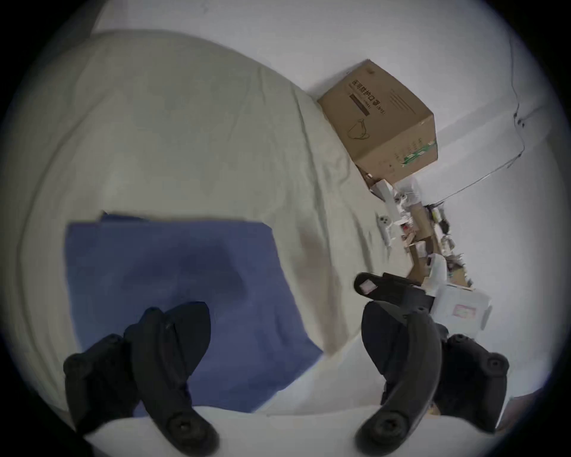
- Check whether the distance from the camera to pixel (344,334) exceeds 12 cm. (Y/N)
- Y
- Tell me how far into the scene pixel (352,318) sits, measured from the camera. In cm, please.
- Estimated at 28.4 cm.
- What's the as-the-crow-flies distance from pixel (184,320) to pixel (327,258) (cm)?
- Close to 26.9 cm.
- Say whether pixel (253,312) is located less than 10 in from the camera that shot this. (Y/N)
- Y
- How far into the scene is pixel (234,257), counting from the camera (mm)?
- The depth is 180 mm.
